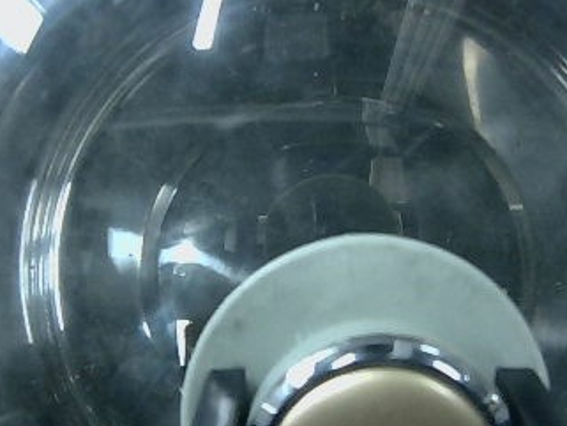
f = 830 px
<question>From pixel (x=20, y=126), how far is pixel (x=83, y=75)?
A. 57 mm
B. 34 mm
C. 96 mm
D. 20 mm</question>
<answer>D. 20 mm</answer>
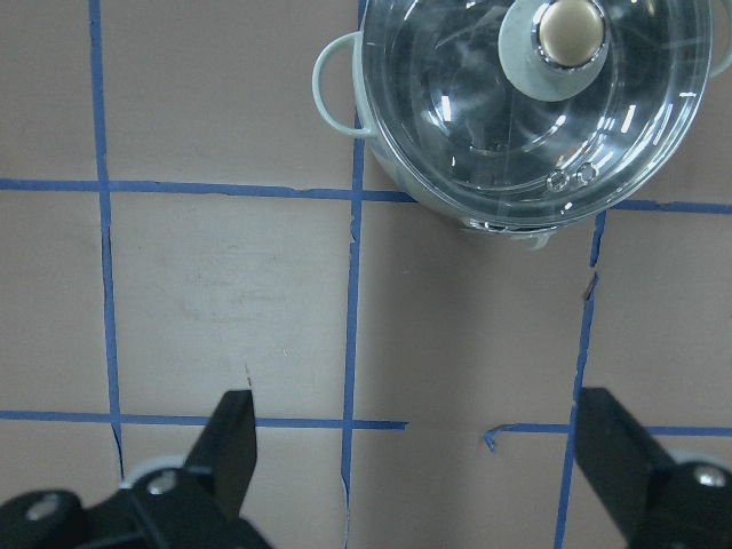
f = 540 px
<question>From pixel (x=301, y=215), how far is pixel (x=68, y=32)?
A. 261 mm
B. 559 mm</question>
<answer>A. 261 mm</answer>
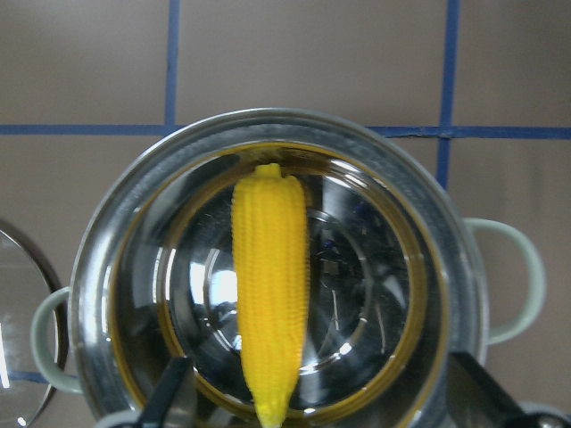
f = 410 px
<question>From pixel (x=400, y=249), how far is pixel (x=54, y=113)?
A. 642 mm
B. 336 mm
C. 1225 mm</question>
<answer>B. 336 mm</answer>
